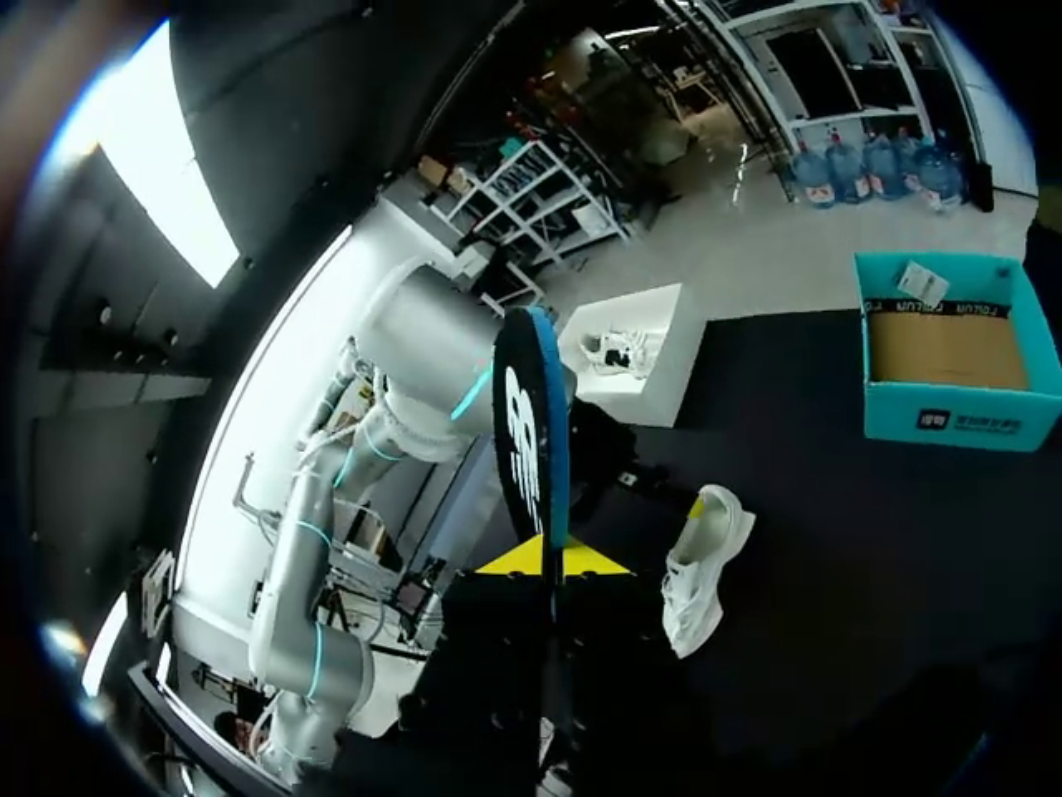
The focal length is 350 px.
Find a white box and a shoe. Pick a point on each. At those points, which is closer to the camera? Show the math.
White box: pixel (657, 391), depth ≈ 67.3 cm
Shoe: pixel (614, 352), depth ≈ 88.8 cm
Compare the depths: 67.3 < 88.8
Closer to the camera: white box
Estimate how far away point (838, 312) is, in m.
0.533
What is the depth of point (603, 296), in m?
2.974
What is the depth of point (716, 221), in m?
2.396
